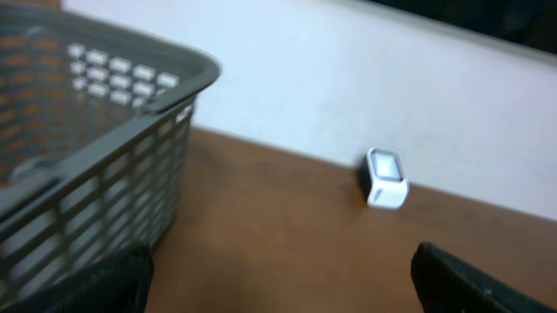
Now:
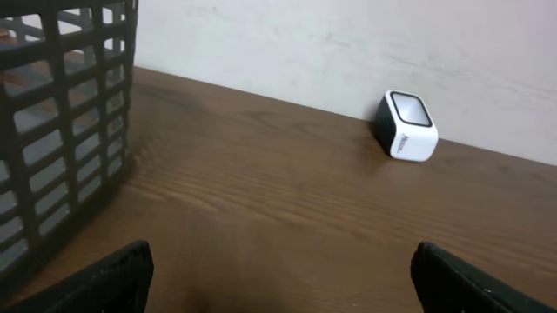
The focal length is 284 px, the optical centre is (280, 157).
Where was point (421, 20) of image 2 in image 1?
[397, 96]
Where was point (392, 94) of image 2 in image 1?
[373, 152]
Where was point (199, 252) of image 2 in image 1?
[220, 280]
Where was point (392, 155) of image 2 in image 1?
[369, 204]
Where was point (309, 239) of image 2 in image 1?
[295, 273]
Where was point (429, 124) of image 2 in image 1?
[400, 179]
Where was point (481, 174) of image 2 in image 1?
[445, 219]
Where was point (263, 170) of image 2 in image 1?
[266, 216]
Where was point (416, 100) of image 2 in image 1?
[392, 157]
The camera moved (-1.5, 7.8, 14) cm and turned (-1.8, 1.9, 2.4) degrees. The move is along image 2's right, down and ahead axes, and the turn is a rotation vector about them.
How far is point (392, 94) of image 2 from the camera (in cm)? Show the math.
Match in image 1: (373, 152)
Lens distortion: small
Corrected for the turn = (373, 152) rotated by (1.8, -1.9, -2.4) degrees = (362, 140)
Shift in y = 140 - 94 = 46 px
Pixels from centre = 140 - 157 = -17 px
Depth = (focal length × move down - pixels from centre × move ahead) / shift = (284 × 7.8 - (-17) × 14) / 46 = (2215.2 - (-238)) / 46 = 2453.2 / 46 = 53.3 cm
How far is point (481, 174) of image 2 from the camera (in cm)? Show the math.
Match in image 1: (445, 219)
Lens distortion: small
Corrected for the turn = (445, 219) rotated by (1.8, -1.9, -2.4) degrees = (434, 202)
Shift in x = 434 - 481 = -47 px
Pixels from centre = 434 - 280 = 154 px
Depth = (focal length × move right - pixels from centre × move ahead) / shift = (284 × (-1.5) - 154 × 14) / (-47) = (-426 - 2156) / (-47) = -2582 / (-47) = 54.9 cm
